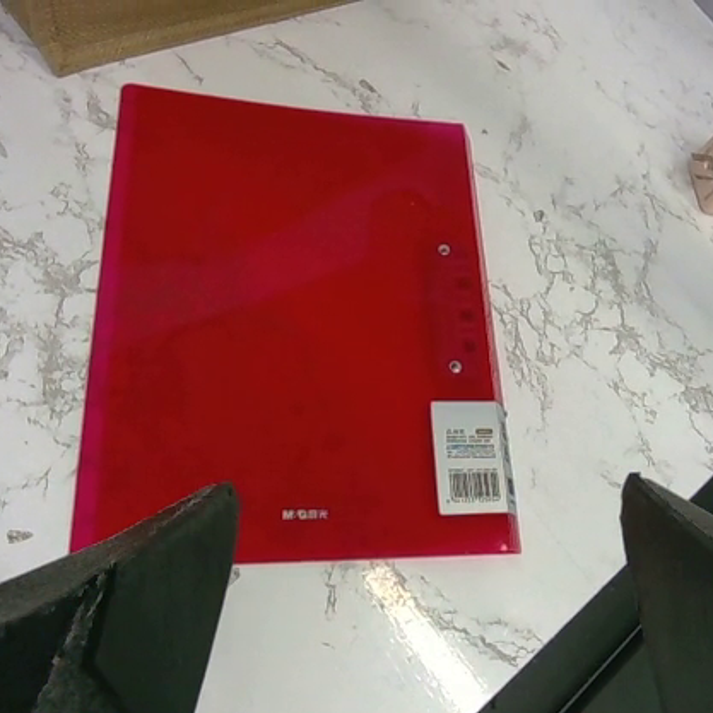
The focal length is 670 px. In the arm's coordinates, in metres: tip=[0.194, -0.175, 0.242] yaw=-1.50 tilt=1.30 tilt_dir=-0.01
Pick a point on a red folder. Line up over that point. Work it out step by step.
Red folder: pixel (293, 349)
Where the gripper would land: (304, 618)
Gap right in the image ~ -0.019 m
Gap up in the image ~ 0.155 m
Image right, in the arm's axes = (cos(yaw), sin(yaw)) = (cos(-1.50), sin(-1.50)) = (0.071, -0.997)
Image up, in the arm's axes = (-sin(yaw), cos(yaw)) = (0.997, 0.071)
Move = gap right * image right + gap up * image up = -0.019 * (0.071, -0.997) + 0.155 * (0.997, 0.071) = (0.153, 0.030) m
Target = tip + move = (0.194, -0.175) + (0.153, 0.030) = (0.347, -0.145) m
Length of the move = sqrt(0.153**2 + 0.030**2) = 0.156 m
Lined up before moving (within 0.02 m)? 0.156 >= 0.02, so no
